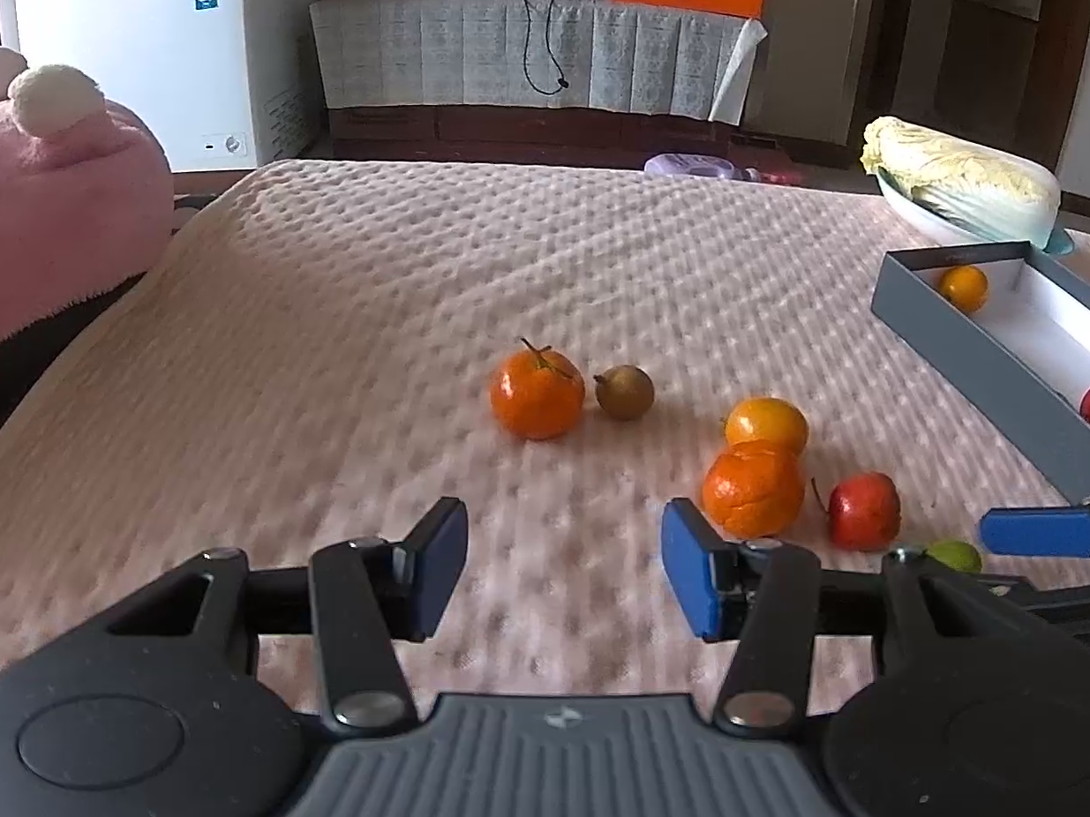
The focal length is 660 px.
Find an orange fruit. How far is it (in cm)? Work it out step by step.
Pixel: (535, 389)
Opposite edges: (503, 361), (571, 427)
Size in pixels = √((571 − 503)² + (427 − 361)²) = 95 px
Actual size ≈ 4.0 cm
Depth = focal length × actual size / size in pixels = 660 × 4.0 / 95 = 27.8 cm
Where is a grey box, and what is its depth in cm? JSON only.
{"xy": [1035, 416], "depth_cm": 27.0}
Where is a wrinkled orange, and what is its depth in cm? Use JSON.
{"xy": [770, 421], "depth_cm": 26.3}
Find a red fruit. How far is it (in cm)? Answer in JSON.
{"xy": [864, 505], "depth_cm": 22.5}
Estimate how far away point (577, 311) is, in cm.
36.8
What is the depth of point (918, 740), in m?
0.05
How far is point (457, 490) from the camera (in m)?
0.25
